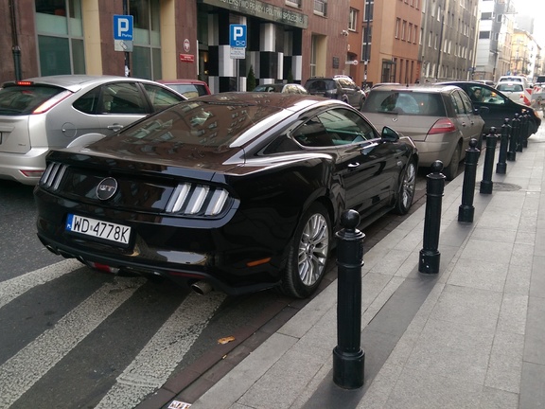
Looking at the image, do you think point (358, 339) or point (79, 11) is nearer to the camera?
point (358, 339)

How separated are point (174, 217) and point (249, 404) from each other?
1188 millimetres

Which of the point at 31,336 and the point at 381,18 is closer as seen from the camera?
the point at 31,336

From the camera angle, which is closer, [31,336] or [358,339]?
[358,339]

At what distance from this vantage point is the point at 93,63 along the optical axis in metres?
18.3

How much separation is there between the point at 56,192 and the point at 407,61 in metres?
57.5

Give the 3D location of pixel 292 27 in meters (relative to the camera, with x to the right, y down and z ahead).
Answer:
(1.23, -10.70, 33.43)

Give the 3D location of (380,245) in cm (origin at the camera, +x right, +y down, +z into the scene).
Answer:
(111, 42, 568)

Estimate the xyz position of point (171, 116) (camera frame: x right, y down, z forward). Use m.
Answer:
(-0.86, -0.75, 4.68)

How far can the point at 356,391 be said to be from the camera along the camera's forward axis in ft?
9.74

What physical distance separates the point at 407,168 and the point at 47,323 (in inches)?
180

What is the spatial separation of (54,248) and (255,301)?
1534mm

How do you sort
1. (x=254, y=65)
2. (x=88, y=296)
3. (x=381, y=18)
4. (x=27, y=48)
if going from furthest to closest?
(x=381, y=18)
(x=254, y=65)
(x=27, y=48)
(x=88, y=296)

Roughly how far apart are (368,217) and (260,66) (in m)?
26.8

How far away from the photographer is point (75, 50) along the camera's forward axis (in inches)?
704

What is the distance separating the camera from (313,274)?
4.31 metres

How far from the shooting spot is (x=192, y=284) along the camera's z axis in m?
3.43

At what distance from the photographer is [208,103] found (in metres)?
4.89

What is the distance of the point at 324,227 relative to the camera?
4394mm

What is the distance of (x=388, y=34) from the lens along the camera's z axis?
5041 centimetres

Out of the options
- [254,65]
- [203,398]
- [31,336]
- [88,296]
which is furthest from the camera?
[254,65]

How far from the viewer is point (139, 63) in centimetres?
2095

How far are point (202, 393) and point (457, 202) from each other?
5.66m
